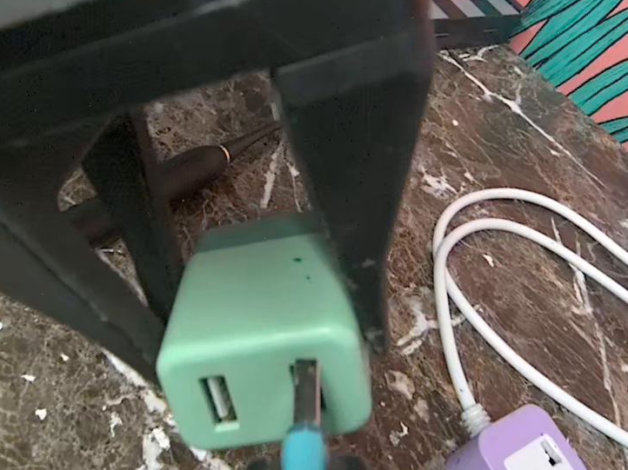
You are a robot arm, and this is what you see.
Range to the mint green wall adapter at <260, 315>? 116 millimetres.
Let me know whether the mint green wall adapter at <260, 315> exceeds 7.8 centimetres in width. No.
